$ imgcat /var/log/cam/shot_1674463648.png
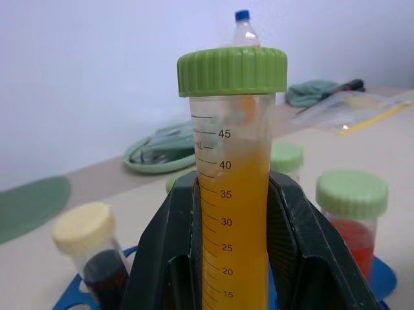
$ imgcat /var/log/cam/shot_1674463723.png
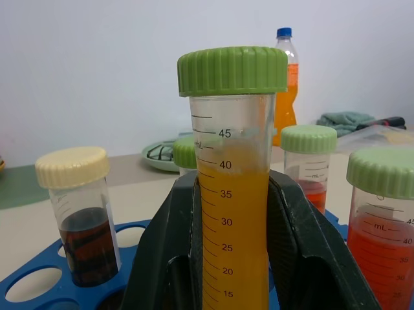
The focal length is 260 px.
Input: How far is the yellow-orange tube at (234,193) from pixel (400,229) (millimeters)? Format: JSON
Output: {"value_mm": 76}
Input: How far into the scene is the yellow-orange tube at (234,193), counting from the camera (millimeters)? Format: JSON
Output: {"value_mm": 80}
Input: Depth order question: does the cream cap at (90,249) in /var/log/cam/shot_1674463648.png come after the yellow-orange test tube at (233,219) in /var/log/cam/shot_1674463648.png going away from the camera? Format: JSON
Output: {"value": true}
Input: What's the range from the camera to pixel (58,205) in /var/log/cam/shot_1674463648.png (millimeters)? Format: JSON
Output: {"value_mm": 423}
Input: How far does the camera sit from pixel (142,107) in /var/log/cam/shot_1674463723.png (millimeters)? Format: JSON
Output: {"value_mm": 558}
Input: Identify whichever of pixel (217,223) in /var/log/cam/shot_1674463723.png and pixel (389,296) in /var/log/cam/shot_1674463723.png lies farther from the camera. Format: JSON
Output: {"value": "pixel (389,296) in /var/log/cam/shot_1674463723.png"}
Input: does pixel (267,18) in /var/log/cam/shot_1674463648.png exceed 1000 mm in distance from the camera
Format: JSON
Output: {"value": false}
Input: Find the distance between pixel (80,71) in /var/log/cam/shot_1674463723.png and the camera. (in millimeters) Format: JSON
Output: {"value_mm": 509}
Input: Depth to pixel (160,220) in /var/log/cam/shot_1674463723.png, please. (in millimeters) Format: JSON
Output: {"value_mm": 70}
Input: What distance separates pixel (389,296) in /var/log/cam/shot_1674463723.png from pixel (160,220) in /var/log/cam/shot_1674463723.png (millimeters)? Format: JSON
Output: {"value_mm": 113}
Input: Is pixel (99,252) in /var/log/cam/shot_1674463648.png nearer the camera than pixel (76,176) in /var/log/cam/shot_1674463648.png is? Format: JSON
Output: {"value": true}
